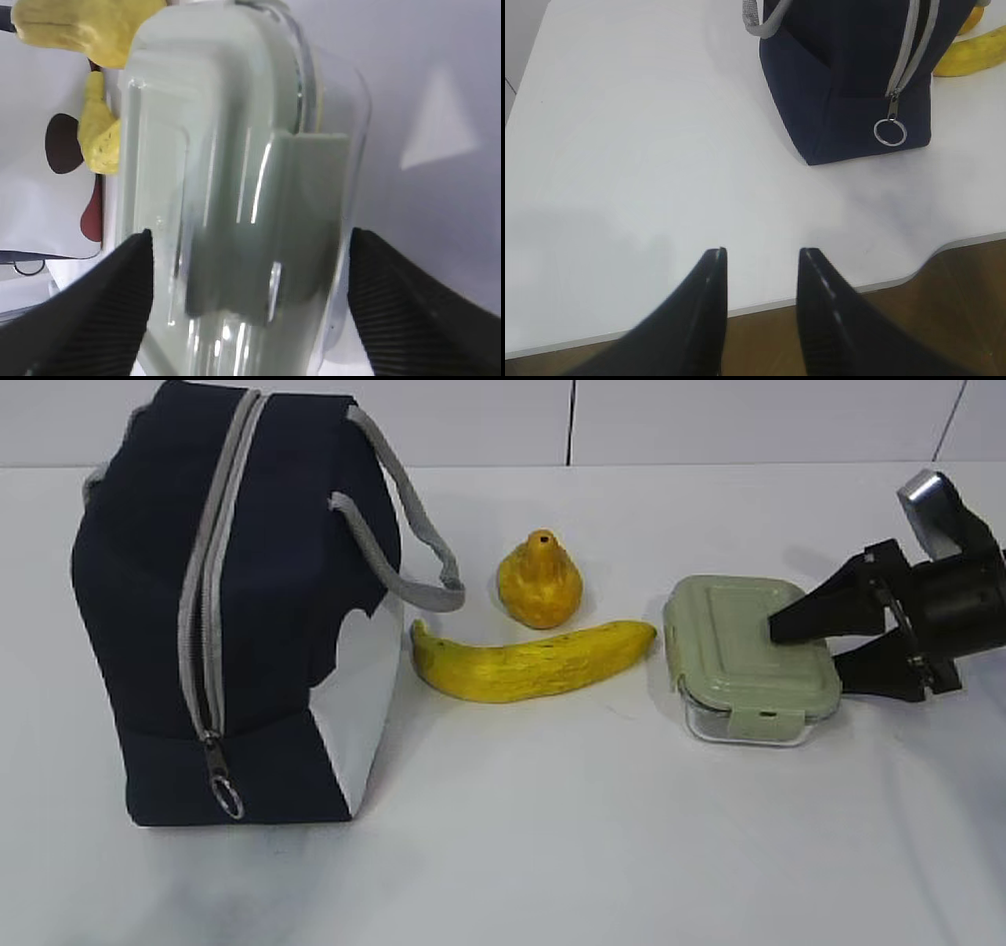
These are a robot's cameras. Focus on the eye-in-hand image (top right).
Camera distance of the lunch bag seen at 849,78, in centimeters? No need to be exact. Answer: 33
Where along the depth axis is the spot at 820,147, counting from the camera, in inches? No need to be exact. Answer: 15
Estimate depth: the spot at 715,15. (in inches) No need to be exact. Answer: 24
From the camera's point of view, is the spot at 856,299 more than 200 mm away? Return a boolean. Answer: false
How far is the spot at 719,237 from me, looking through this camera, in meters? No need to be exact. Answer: 0.38
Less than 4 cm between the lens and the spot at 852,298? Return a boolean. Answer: false
